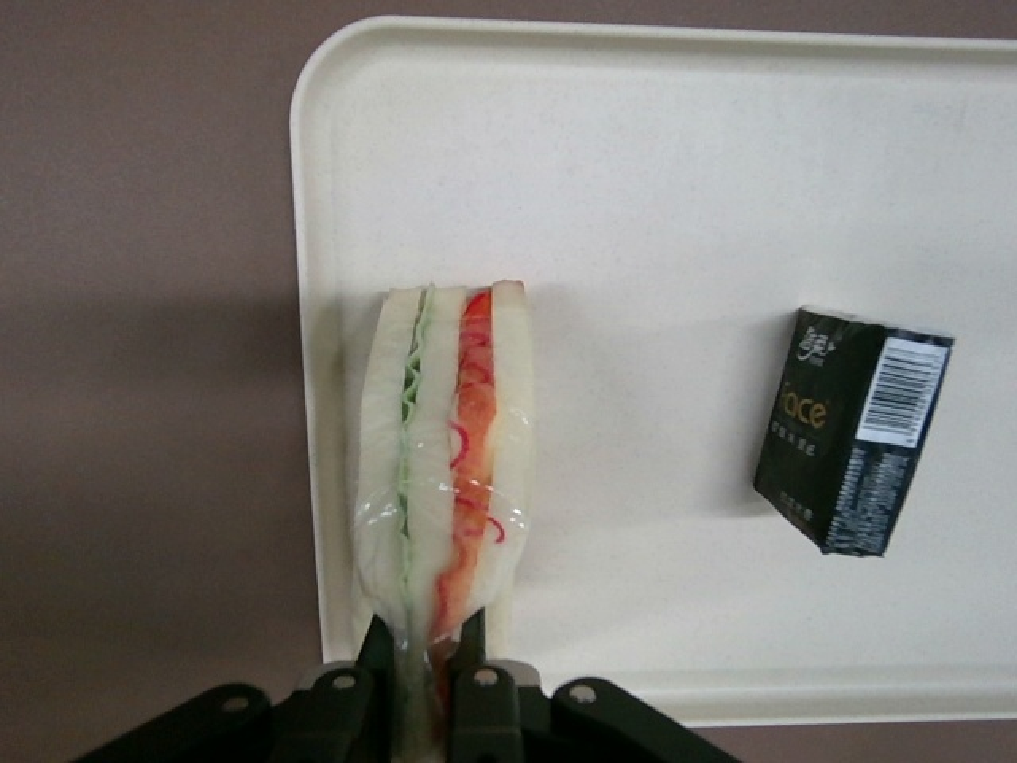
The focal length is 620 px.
Query: the small black packet, width
Reply in plain English.
Result: For the small black packet, the width is 52 mm.
Query: Which is more close to camera, the sandwich or the tray? Reply in plain English.
Result: Of the sandwich and the tray, the shallower in depth is the sandwich.
